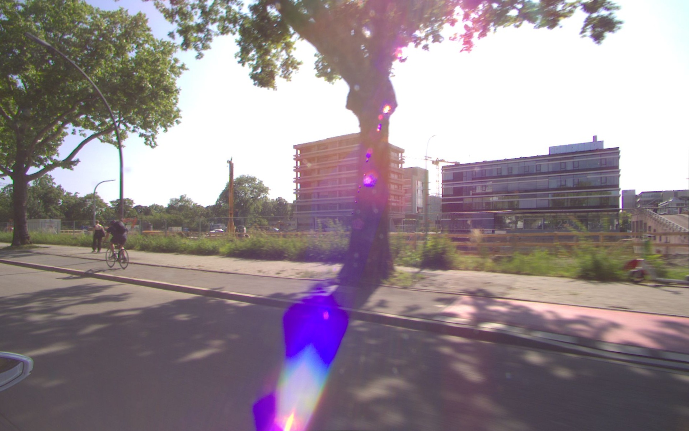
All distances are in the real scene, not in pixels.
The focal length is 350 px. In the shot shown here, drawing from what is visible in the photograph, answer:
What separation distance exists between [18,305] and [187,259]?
328 inches

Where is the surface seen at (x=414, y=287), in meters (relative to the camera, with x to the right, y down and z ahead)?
(1.58, 1.42, 8.00)

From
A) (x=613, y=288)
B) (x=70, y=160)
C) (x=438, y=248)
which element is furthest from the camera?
(x=70, y=160)

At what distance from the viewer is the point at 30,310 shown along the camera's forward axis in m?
6.54

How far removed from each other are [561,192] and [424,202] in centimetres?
7922

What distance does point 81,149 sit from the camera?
85.3 ft

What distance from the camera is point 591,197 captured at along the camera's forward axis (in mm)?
74463

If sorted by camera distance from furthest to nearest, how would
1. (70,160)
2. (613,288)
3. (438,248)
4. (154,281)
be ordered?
(70,160), (438,248), (154,281), (613,288)

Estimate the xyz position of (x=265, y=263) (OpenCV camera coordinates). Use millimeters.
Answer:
(-3081, 1527, 13697)

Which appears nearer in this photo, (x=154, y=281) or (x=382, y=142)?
(x=382, y=142)

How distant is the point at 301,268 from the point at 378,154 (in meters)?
4.75

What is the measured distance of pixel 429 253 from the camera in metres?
11.8

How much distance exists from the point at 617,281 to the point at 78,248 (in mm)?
26738

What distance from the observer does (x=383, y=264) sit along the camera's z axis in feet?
28.5

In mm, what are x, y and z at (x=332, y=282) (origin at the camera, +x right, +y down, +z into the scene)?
(-302, 1451, 8799)

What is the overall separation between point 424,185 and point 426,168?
57 centimetres

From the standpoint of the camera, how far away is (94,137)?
87.2 feet

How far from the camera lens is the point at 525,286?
8189 millimetres

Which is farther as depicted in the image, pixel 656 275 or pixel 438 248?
pixel 438 248

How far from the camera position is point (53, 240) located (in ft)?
90.9

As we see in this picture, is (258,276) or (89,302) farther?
(258,276)

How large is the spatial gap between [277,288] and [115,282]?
537cm

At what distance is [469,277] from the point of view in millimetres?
9355
